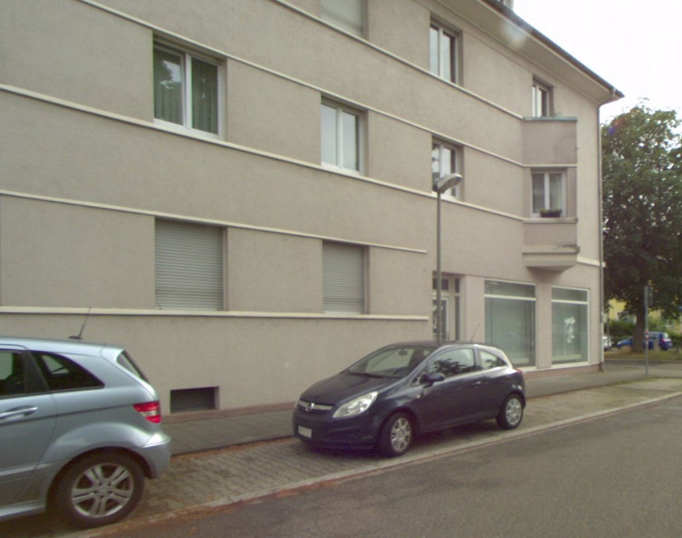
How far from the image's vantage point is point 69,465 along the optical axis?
4338mm

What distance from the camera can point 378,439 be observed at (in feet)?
20.1

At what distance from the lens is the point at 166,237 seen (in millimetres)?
9252

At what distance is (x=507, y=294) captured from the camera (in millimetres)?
14596

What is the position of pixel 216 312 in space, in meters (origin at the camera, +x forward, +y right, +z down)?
(9.51, -2.06, 0.79)

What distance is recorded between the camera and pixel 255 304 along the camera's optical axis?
9.79m

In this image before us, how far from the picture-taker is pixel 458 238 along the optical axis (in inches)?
516

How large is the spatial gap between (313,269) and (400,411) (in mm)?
4702

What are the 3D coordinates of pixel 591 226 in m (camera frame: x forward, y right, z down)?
(17.15, 8.92, -1.53)

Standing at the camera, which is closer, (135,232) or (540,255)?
(135,232)

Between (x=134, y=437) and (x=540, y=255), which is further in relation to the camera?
(x=540, y=255)

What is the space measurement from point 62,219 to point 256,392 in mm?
3936

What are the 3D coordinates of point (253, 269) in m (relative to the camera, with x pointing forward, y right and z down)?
(9.85, -1.46, 0.05)

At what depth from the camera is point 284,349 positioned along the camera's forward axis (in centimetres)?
998

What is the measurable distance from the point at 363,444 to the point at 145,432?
2.49 meters

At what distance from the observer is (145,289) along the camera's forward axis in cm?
884

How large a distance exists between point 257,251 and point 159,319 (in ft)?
6.79

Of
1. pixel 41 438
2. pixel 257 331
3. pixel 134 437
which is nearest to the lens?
pixel 41 438

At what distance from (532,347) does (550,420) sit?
660 centimetres

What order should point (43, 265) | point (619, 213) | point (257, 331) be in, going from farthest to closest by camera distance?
point (619, 213) > point (257, 331) > point (43, 265)

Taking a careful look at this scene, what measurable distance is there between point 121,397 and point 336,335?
20.6ft

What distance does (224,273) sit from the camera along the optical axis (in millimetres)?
9607

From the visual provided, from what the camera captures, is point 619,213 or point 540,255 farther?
point 619,213
